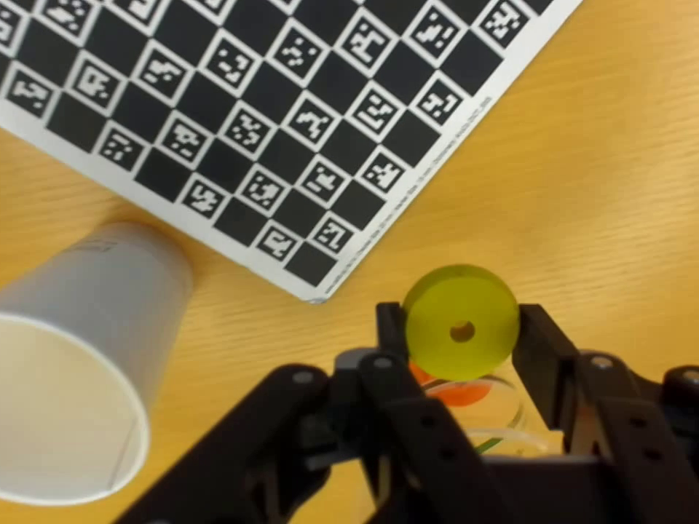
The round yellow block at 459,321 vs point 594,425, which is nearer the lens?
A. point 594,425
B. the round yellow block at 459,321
A
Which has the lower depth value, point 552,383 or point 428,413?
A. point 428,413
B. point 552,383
A
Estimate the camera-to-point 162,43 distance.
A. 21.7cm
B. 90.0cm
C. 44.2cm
A
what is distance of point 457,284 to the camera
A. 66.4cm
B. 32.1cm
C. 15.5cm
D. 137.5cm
C
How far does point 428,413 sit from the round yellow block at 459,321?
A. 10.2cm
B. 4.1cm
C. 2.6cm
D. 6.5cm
D
